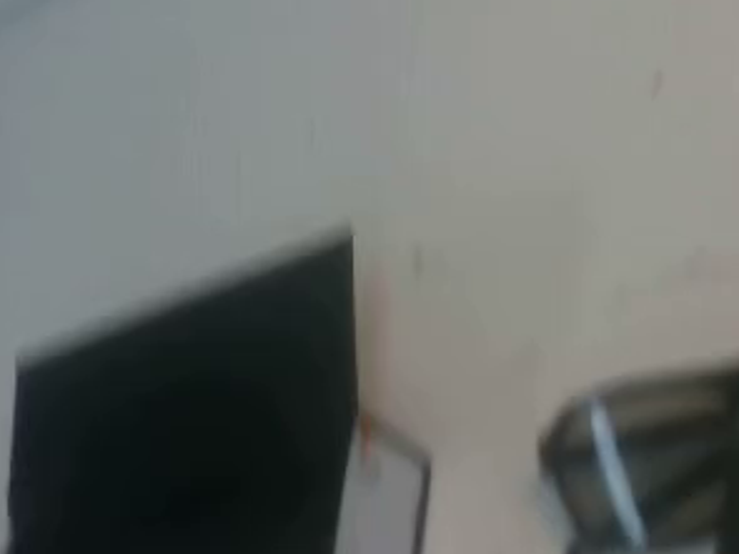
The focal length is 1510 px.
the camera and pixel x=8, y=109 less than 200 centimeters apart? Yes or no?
yes
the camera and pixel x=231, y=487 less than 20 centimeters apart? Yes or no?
no
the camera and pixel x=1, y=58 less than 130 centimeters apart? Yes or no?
yes
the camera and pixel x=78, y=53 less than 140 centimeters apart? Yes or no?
yes
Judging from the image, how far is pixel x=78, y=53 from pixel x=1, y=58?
4.9 centimeters
